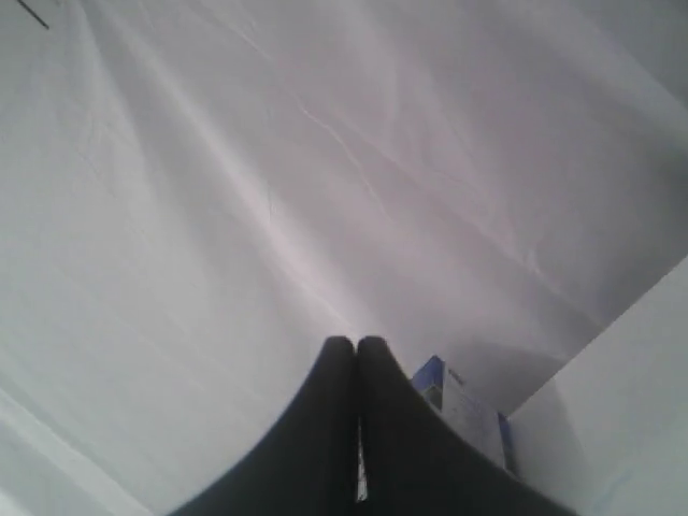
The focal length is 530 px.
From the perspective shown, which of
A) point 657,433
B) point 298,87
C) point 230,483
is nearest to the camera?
point 230,483

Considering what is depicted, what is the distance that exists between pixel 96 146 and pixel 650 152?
819 mm

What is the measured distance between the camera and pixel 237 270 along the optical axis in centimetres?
84.5

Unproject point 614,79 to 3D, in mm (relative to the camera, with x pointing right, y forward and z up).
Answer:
(363, 715, 208)

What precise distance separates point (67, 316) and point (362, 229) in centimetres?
52.0

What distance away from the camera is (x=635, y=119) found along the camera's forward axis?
0.723 meters

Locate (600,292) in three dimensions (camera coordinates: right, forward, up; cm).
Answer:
(37.3, 77.4, -8.4)

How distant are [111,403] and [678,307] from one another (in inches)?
33.78

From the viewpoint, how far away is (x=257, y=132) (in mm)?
800

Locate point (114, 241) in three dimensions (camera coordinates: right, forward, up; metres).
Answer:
(-0.370, 0.865, -0.011)

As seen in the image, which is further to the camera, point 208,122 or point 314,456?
point 208,122

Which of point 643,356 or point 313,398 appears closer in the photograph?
point 313,398

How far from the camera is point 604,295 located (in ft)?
2.538

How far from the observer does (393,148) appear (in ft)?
2.544

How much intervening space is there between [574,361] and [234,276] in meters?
0.510

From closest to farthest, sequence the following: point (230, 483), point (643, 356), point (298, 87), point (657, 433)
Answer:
point (230, 483) < point (657, 433) < point (643, 356) < point (298, 87)

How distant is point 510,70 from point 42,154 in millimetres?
731

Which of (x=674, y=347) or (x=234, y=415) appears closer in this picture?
(x=674, y=347)

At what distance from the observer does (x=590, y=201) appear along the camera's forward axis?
0.754 metres

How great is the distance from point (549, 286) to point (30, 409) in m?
0.888

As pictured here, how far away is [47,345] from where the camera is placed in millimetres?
906

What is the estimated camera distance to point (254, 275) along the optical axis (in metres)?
0.842

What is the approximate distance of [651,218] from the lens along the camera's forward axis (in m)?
0.747
